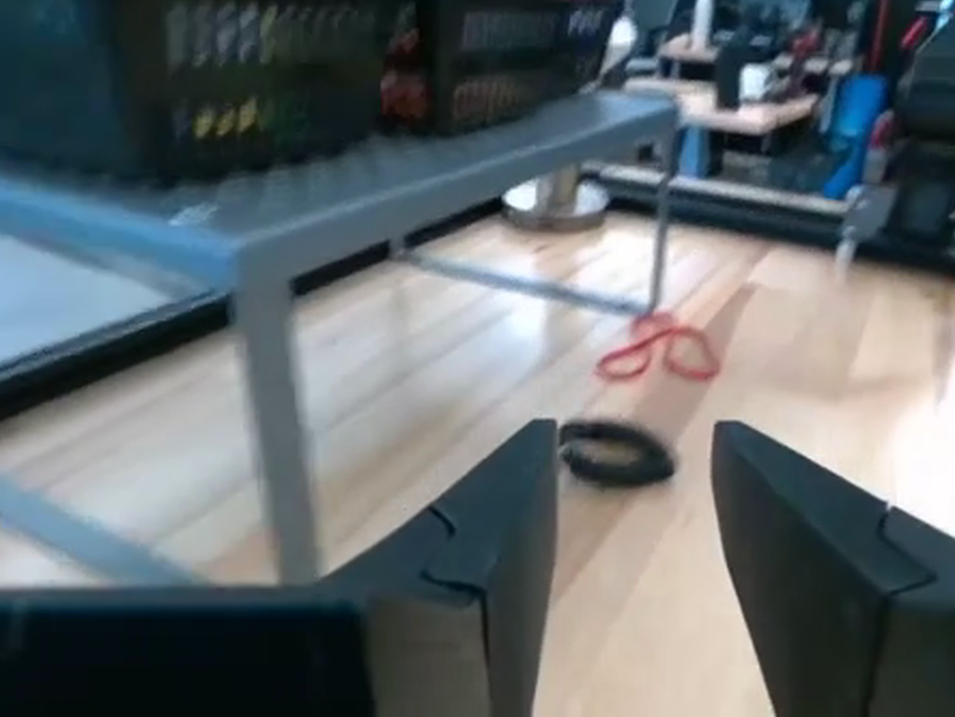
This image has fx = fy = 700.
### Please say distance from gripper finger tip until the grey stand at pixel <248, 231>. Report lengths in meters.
approx. 0.105 m

